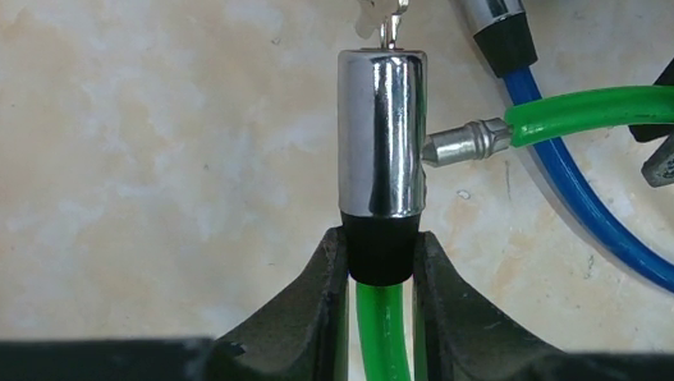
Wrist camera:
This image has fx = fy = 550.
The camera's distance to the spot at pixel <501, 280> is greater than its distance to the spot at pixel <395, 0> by 12.4 cm.
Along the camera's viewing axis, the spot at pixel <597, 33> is 25.0 cm out.
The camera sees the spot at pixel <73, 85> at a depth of 24.7 cm.
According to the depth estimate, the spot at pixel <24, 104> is 24.7 cm from the camera.
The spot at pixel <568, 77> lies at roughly 25.0 cm from the camera.
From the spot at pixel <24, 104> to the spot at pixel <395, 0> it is 19.1 cm.
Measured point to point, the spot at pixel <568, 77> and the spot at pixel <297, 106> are 12.7 cm apart.
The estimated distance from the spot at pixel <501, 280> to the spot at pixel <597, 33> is 12.5 cm.
